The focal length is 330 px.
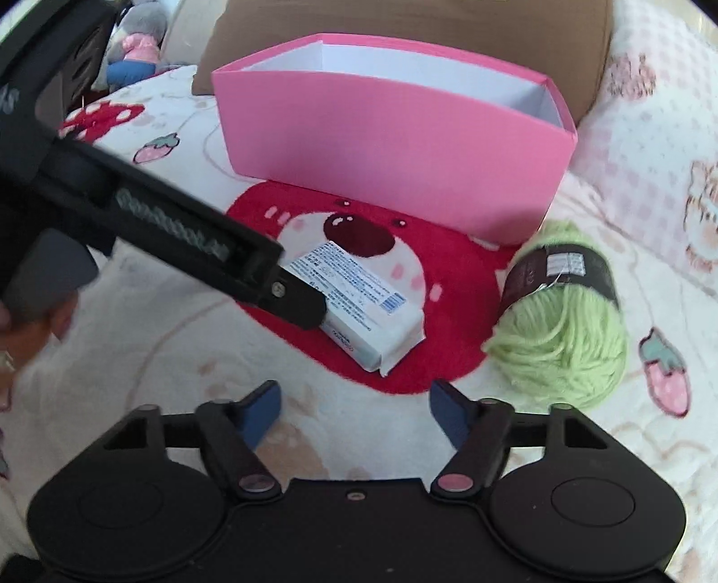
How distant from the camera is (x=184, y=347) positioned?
17.2cm

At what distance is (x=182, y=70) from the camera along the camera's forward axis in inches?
22.41

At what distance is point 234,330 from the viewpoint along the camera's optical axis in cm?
18.3

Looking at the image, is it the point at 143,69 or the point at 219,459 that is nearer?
the point at 219,459

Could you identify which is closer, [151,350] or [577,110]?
[151,350]

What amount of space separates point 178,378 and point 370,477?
0.112 metres

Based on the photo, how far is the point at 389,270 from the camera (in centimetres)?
22.2

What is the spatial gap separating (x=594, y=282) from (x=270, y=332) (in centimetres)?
17.5

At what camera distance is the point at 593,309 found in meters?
0.124

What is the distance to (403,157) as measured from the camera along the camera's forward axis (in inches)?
8.88

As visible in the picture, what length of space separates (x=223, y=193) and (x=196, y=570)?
29.1cm

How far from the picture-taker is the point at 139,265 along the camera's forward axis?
8.32 inches

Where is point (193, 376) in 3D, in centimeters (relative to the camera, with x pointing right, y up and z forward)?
(-8.8, -4.4, 16.0)

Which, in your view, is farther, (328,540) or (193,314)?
(193,314)

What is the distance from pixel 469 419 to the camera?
0.095 meters

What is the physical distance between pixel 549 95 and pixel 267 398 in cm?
36.1

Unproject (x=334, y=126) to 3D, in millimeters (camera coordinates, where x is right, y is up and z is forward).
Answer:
(-18, 121, 226)

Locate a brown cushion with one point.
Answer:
(584, 53)
